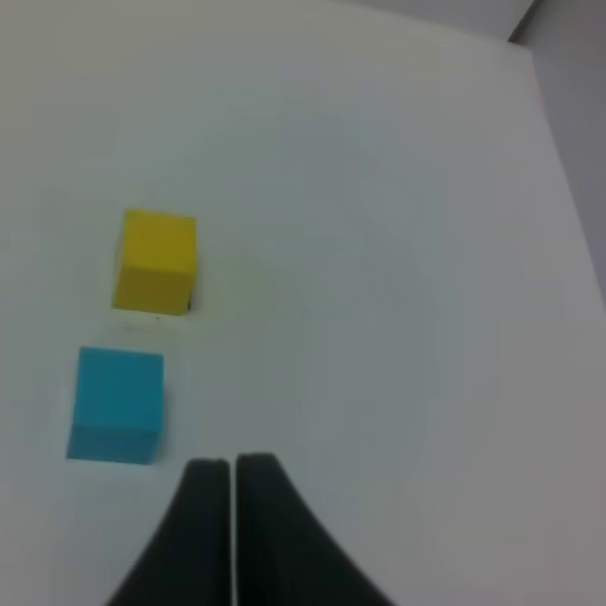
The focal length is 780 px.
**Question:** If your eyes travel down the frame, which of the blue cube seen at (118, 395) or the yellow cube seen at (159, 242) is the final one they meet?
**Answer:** the blue cube

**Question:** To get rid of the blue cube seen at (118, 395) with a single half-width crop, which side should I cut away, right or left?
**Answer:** left

